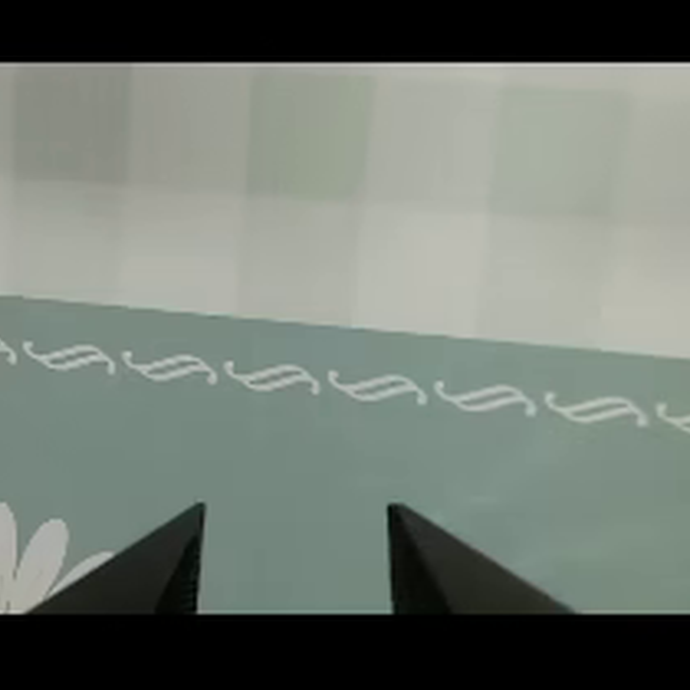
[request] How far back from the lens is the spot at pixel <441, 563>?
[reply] Roughly 15.5 centimeters
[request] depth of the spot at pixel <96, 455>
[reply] Roughly 26.9 centimeters
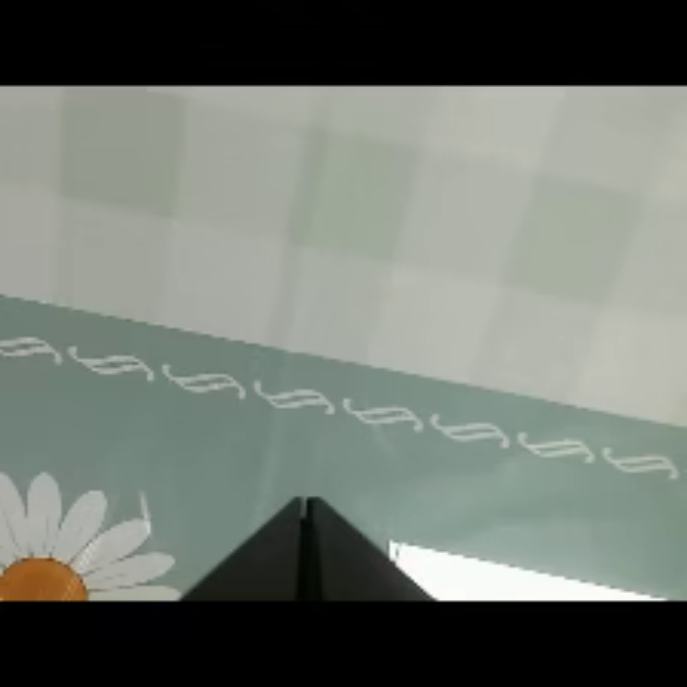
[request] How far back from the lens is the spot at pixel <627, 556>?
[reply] Roughly 32.5 centimeters
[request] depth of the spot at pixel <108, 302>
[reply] Roughly 27.7 centimeters
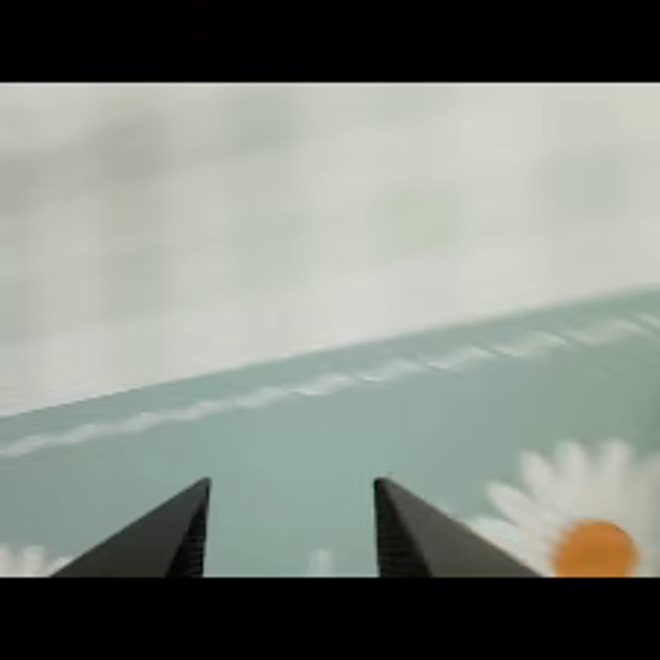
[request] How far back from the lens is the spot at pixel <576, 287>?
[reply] Roughly 35.1 centimeters
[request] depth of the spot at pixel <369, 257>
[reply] Roughly 37.4 centimeters
